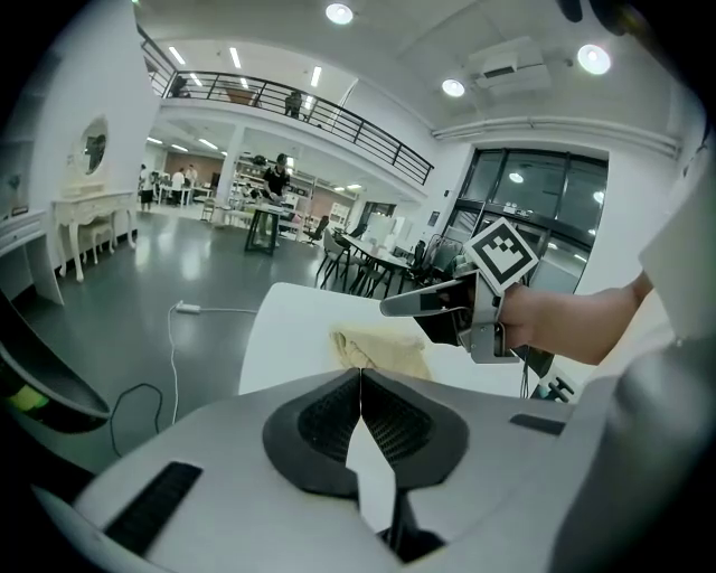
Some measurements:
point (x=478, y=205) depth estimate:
363 cm.
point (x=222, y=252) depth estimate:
218 cm.
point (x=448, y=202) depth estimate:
419 cm.
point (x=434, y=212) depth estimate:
458 cm.
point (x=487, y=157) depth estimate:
349 cm.
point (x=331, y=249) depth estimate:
219 cm.
